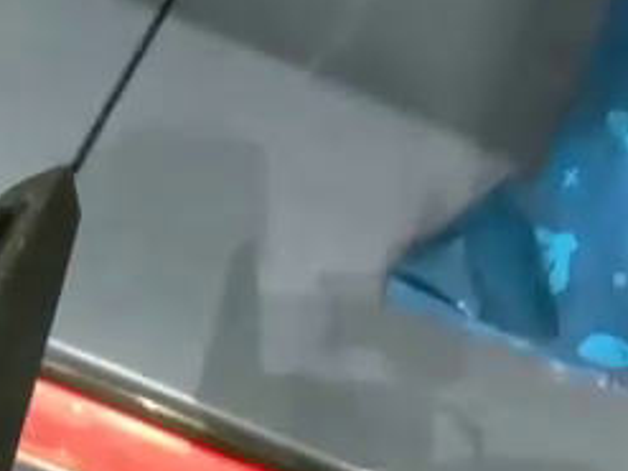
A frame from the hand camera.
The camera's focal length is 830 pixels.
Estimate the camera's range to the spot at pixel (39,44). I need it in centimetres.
29.3 centimetres or so.
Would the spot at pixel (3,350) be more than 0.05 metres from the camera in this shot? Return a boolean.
True
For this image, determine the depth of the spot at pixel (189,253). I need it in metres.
Roughly 0.272 metres from the viewpoint.
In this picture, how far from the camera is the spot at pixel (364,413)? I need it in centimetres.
It's roughly 26.0 centimetres from the lens.
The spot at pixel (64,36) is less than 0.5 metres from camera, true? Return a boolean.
True
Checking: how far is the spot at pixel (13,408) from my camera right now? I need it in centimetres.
I'd estimate 10.0 centimetres.
